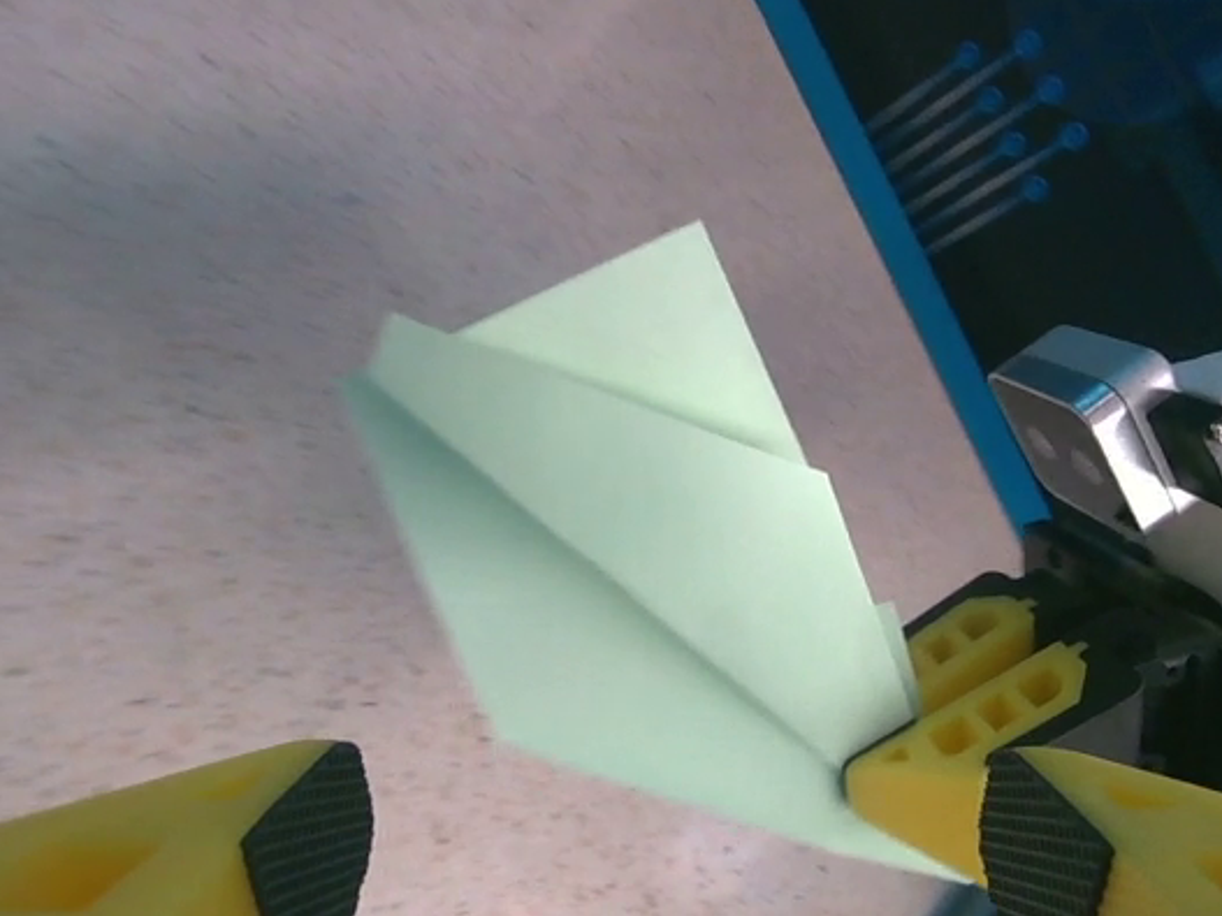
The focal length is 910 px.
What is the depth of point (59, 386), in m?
0.29
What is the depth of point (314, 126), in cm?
38.4
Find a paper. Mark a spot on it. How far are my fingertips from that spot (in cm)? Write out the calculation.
Where the fingertips would meet: pixel (675, 787), depth ≈ 9.3 cm
Paper: pixel (629, 548), depth ≈ 19.8 cm
Ahead = object depth - fingertip depth = 19.8 - 9.3 = 10.5 cm
Right of the fingertips ≈ -0.9 cm
Down from the fingertips ≈ -1.4 cm
Distance = √(ahead² + right² + down²) = √(10.5² + (-0.9)² + (-1.4)²) = 10.6 cm
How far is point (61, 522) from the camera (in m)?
0.28
